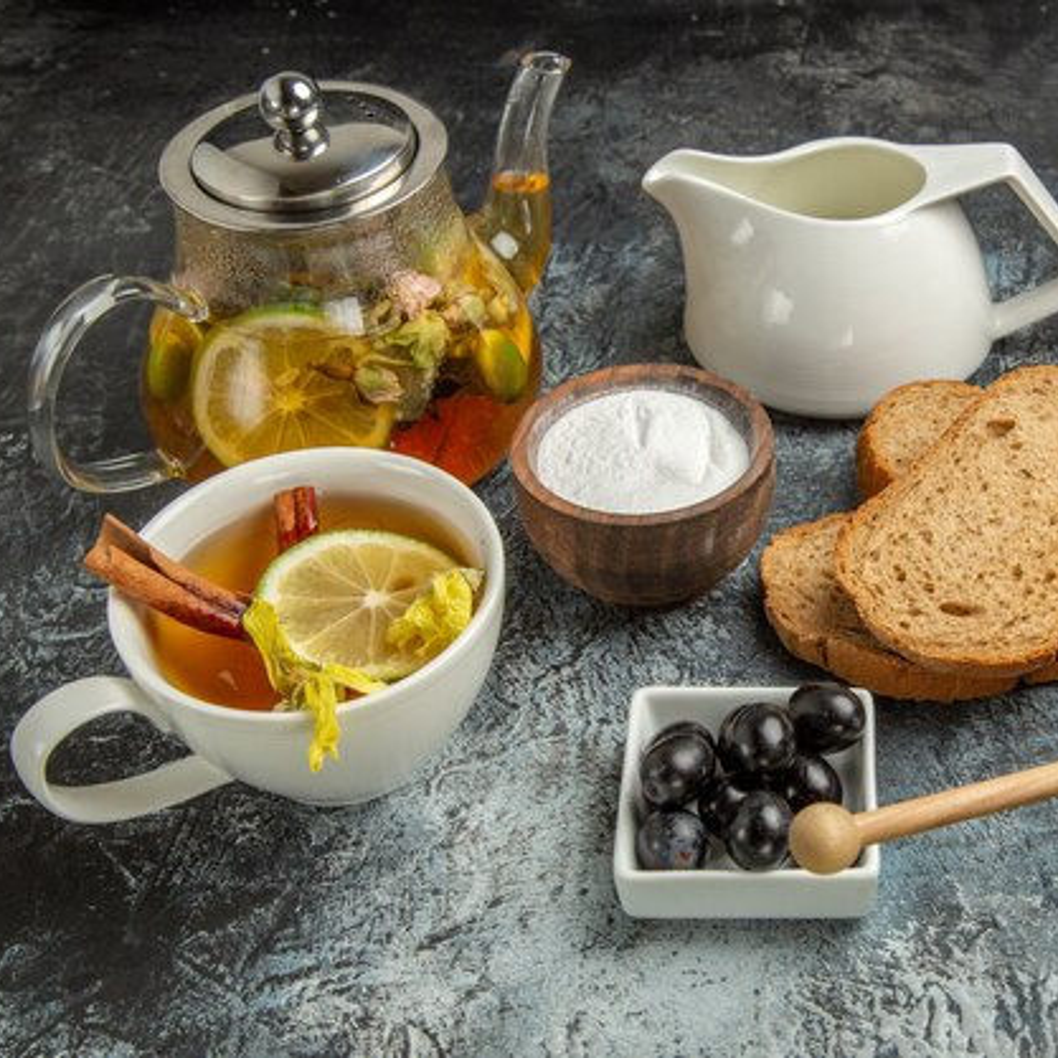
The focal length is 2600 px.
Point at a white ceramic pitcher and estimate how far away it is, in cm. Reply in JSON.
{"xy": [851, 265], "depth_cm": 79.8}
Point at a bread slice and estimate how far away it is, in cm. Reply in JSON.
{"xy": [1013, 529], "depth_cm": 74.3}
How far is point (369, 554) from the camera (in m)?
0.697
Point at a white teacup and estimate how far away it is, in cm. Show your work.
Position in the image: (252, 734)
Opposite edges: (39, 800), (496, 536)
Span in pixels = sqrt((496 - 39)^2 + (800 - 536)^2) = 528 px
Physical span ≈ 13.6 cm
Distance from the camera = focal length * physical span / span in pixels = 2600 * 13.6 / 528 = 67.0 cm
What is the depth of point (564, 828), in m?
0.704
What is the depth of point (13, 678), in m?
0.747
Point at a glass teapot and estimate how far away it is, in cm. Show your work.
Position in the image: (328, 285)
Opposite edges: (34, 432), (546, 178)
Span in pixels = sqrt((546 - 34)^2 + (432 - 178)^2) = 572 px
Physical span ≈ 16.4 cm
Distance from the camera = focal length * physical span / span in pixels = 2600 * 16.4 / 572 = 74.5 cm
